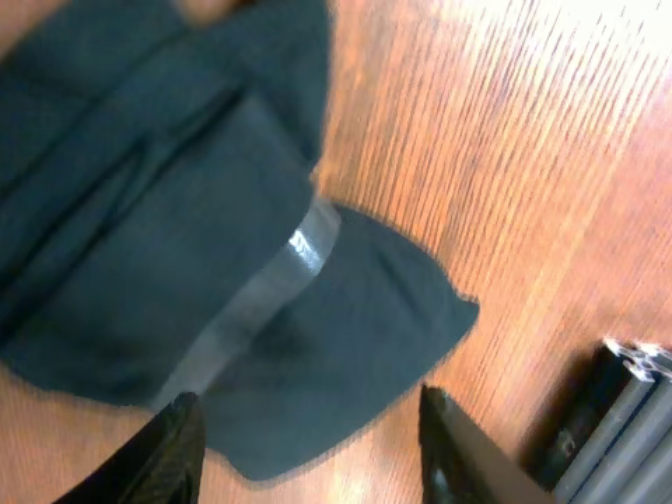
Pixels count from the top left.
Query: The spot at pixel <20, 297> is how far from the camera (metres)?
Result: The camera is 0.13 m from the spot at pixel <20, 297>.
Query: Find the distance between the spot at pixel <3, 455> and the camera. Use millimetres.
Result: 196 mm.
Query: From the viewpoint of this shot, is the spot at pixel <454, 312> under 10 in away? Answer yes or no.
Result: yes
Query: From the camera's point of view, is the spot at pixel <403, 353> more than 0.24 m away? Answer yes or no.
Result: no
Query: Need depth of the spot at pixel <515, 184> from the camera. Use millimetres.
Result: 158 mm or so.
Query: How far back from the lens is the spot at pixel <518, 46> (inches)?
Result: That's 5 in.
